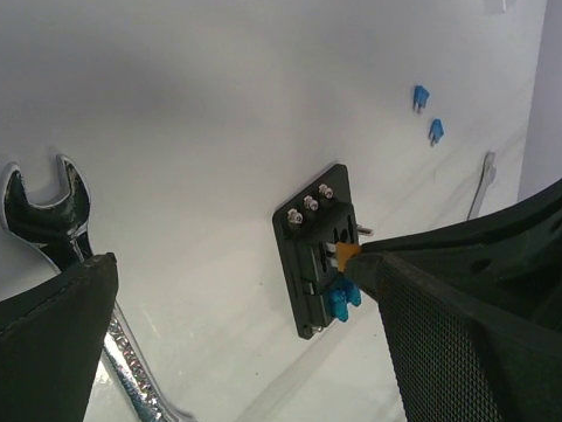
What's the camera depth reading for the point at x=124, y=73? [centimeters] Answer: The photo places the point at x=124, y=73 at a depth of 16.0 cm.
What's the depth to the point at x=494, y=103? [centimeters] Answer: The z-distance from the camera to the point at x=494, y=103 is 54.1 cm.
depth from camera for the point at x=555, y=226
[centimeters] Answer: From where the picture was taken, the point at x=555, y=226 is about 14.4 cm away.
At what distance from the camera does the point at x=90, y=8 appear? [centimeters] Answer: The depth of the point at x=90, y=8 is 14.7 cm.
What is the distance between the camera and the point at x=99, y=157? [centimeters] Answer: Seen from the camera, the point at x=99, y=157 lies at a depth of 15.7 cm.
